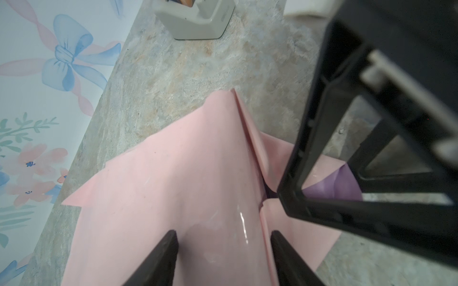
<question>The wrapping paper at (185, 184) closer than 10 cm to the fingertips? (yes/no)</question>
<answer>yes</answer>
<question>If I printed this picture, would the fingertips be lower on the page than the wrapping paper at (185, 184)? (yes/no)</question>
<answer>yes</answer>
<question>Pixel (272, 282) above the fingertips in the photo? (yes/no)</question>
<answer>no</answer>
